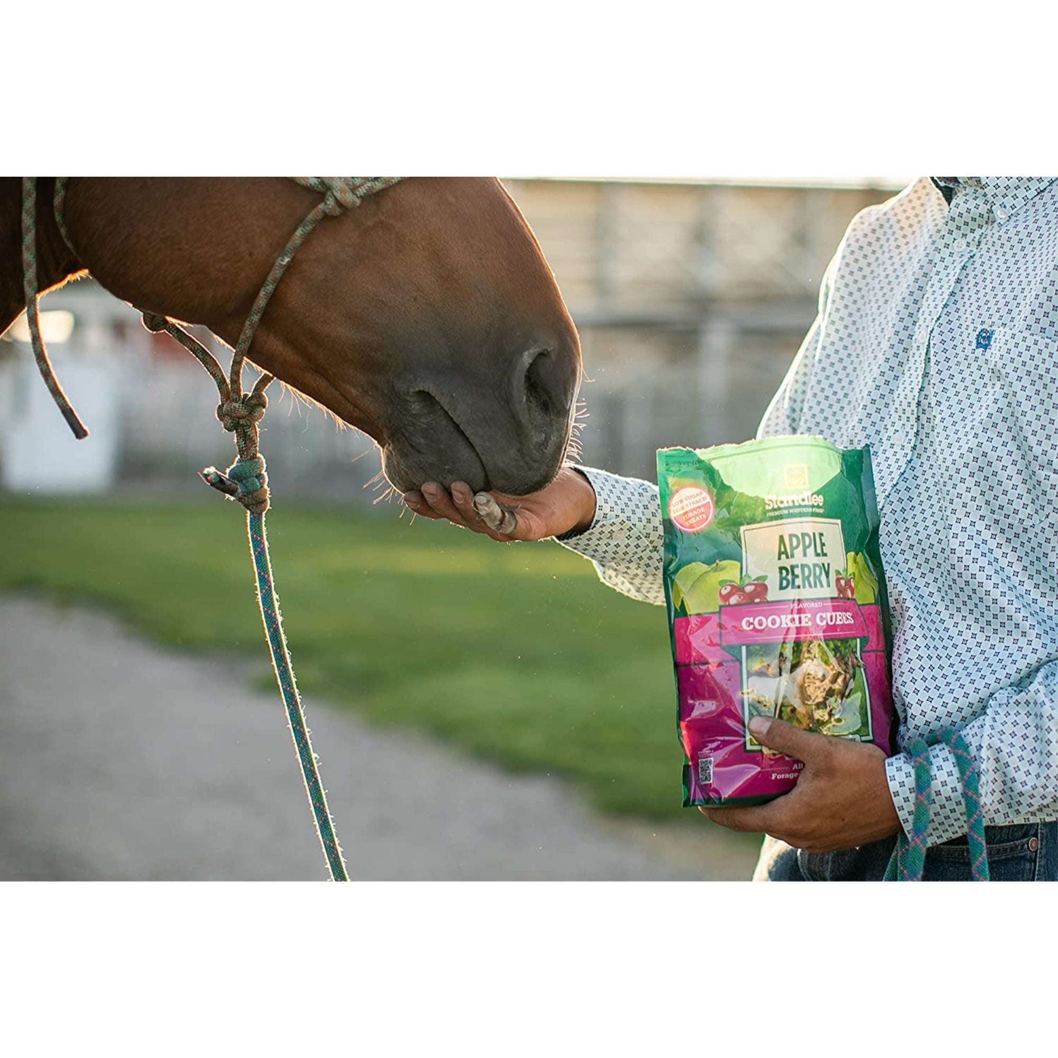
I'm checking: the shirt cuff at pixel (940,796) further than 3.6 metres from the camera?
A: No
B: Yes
A: No
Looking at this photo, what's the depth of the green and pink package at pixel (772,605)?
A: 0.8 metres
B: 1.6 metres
B: 1.6 metres
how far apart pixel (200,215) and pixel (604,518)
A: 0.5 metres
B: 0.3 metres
A: 0.5 metres
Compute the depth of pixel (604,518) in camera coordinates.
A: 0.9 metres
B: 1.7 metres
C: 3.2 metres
B: 1.7 metres
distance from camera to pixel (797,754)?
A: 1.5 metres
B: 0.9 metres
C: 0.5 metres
A: 1.5 metres
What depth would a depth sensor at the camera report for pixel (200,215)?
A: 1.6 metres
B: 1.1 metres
A: 1.6 metres
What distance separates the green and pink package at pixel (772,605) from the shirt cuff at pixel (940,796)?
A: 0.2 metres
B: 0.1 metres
A: 0.2 metres
